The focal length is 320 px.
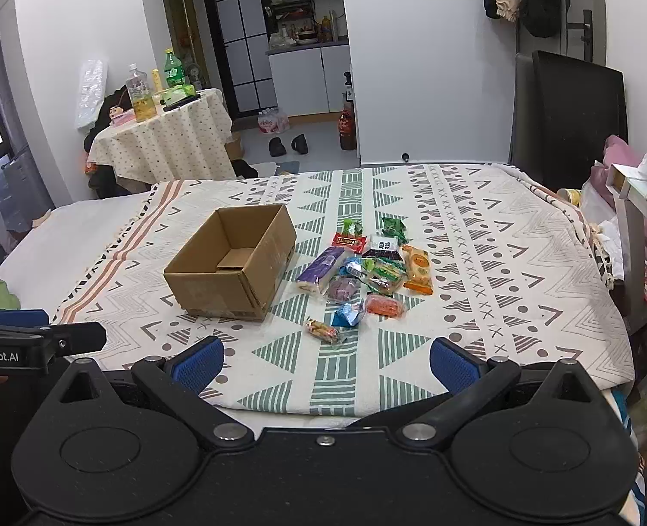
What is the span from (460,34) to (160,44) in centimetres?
170.2

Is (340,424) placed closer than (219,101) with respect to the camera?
Yes

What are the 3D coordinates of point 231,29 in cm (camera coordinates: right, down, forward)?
(-96.1, -243.3, 259.7)

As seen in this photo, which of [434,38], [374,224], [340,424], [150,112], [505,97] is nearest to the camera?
[340,424]

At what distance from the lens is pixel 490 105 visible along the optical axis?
56.15 inches

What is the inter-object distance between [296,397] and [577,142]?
2.920 ft

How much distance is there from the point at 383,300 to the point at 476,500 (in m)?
0.422

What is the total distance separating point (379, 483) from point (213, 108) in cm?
130.9

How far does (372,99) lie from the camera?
152.9cm

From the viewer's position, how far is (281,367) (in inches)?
16.37

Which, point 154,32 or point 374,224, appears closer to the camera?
point 374,224

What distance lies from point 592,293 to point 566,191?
34.2 cm

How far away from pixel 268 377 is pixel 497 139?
178.3cm

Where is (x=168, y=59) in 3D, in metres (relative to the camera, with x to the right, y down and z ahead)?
(-0.626, -0.817, 0.990)

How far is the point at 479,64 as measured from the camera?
50.58 inches

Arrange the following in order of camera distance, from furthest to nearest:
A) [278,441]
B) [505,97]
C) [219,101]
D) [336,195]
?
[505,97] → [219,101] → [336,195] → [278,441]

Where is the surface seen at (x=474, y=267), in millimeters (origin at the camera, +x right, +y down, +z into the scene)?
(258, 7, 509)

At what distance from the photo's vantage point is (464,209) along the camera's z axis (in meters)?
0.637

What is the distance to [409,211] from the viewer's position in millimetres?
666

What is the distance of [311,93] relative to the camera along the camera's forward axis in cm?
259.4

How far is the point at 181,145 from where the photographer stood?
1018mm

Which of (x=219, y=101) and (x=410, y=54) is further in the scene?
(x=410, y=54)

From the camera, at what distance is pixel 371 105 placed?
1.552 metres
